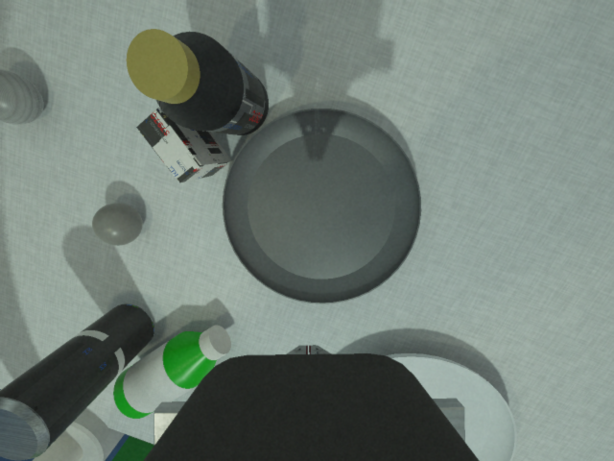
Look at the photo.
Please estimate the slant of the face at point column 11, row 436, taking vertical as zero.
90°
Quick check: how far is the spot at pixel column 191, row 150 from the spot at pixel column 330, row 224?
133 mm
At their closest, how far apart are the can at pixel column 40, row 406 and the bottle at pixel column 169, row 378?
6 mm
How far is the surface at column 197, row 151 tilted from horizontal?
89°
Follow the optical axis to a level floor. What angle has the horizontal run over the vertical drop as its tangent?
16°
